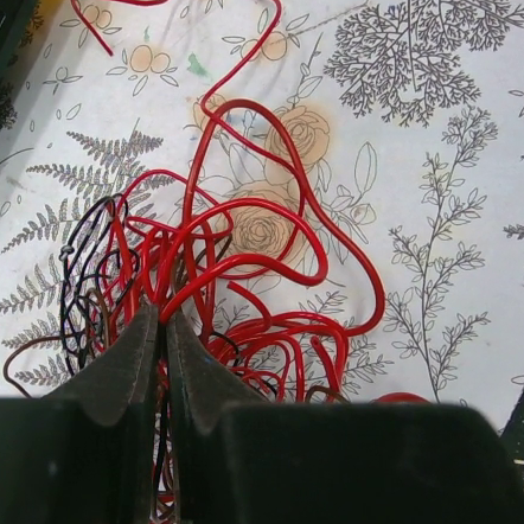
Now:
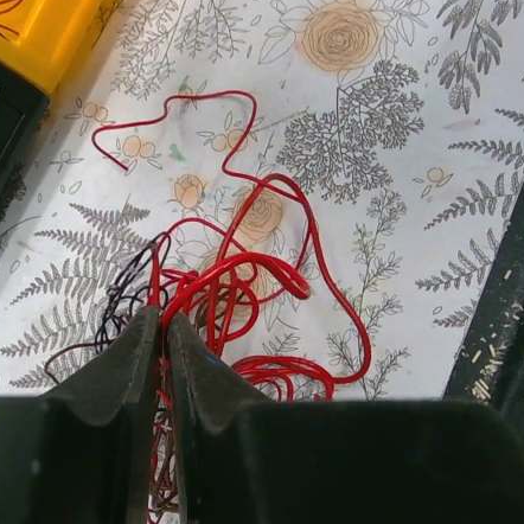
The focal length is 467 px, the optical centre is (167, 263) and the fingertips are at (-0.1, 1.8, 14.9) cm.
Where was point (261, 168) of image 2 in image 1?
[304, 83]
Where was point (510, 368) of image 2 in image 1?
out of view
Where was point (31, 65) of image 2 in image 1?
out of view
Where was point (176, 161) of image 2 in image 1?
[195, 76]
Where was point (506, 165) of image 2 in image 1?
out of view
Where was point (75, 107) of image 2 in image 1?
[72, 11]
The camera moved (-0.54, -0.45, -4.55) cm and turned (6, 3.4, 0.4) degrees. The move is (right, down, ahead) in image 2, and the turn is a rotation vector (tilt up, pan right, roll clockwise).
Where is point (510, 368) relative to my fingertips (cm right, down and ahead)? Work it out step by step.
In image 1: out of view, so can't triangulate
Depth by eye ≈ 22.3 cm
Right of the camera ≈ 16.7 cm
Down from the camera ≈ 5.1 cm
From the fingertips = (right, down, depth) - fingertips = (16.7, 5.1, 22.3) - (-0.1, 1.8, 14.9) = (16.8, 3.3, 7.4) cm
Is that point where the fingertips would close? no
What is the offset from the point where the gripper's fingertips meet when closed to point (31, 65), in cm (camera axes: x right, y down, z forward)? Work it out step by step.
In image 1: out of view, so can't triangulate
Depth by eye ≈ 24.4 cm
Right of the camera ≈ -7.2 cm
Down from the camera ≈ -10.5 cm
From the fingertips = (right, down, depth) - fingertips = (-7.2, -10.5, 24.4) - (-0.1, 1.8, 14.9) = (-7.1, -12.3, 9.5) cm
Is that point where the fingertips would close? no
